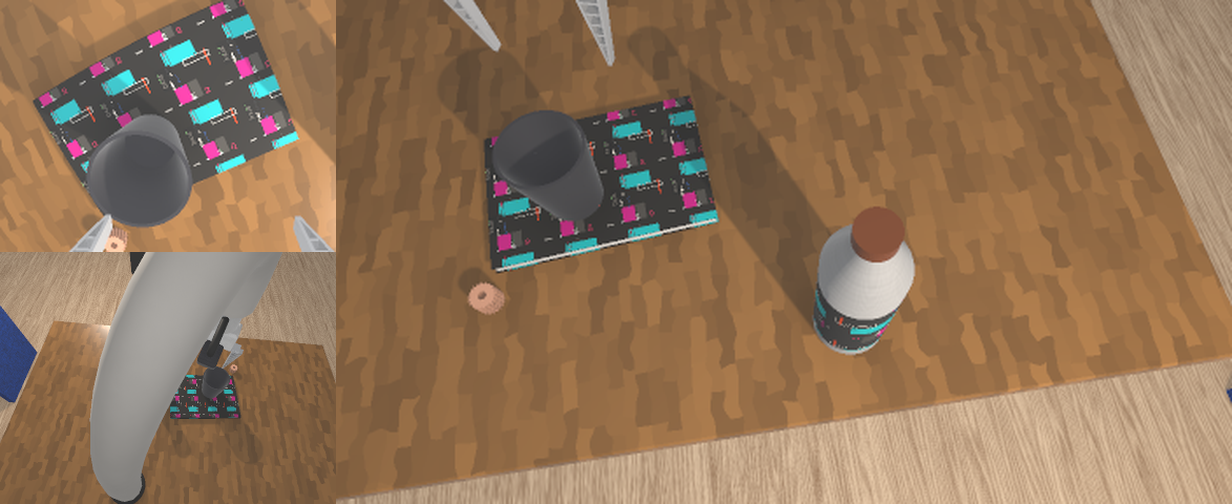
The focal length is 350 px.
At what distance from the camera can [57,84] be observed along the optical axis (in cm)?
32.2

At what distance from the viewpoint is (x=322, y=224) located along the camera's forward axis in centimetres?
35.0

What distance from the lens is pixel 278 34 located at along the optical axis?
29.6 cm

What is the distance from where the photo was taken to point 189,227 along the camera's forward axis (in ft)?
1.179

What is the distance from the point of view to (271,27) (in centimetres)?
29.5

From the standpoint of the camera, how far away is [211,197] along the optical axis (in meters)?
0.347

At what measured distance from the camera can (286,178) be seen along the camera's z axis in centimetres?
33.6
